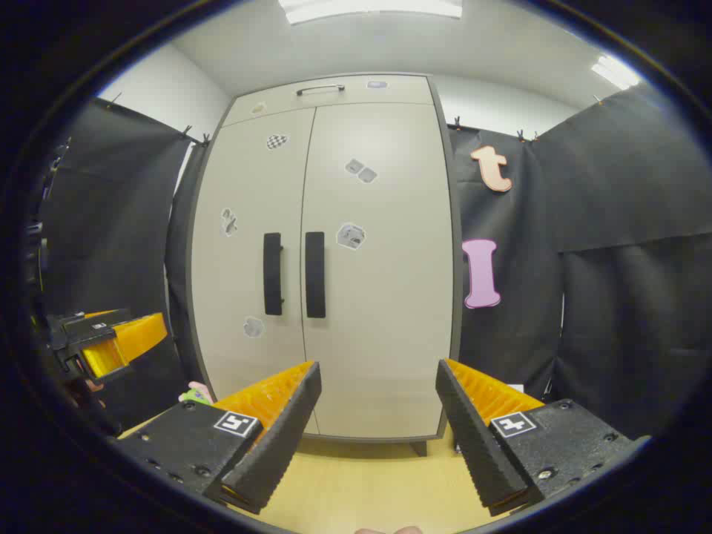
[request] What's the camera depth reading for the spot at pixel (230,193)? Answer in a sentence.
[reply] The camera is separated from the spot at pixel (230,193) by 387mm.
[request] In this picture, how far from the camera is the tall beige double-door shoe cabinet at (381,297)? Answer in a sentence.
[reply] The tall beige double-door shoe cabinet at (381,297) sits 350mm from the camera.
[request] What depth would a depth sensor at the camera report for the spot at pixel (314,323)? Answer in a sentence.
[reply] The distance from the camera to the spot at pixel (314,323) is 363mm.
[request] Say which is nearer to the lens: the spot at pixel (523,345) or the spot at pixel (450,354). Answer in a sentence.
[reply] In the depth comparison of the spot at pixel (523,345) and the spot at pixel (450,354), the closer one is the spot at pixel (450,354).
[request] Can you tell if the spot at pixel (334,286) is more than 500mm away from the camera? True or false?
[reply] False.
[request] what is distance of the spot at pixel (472,305) to the camera
Answer in a sentence.
[reply] The distance from the camera to the spot at pixel (472,305) is 785mm.
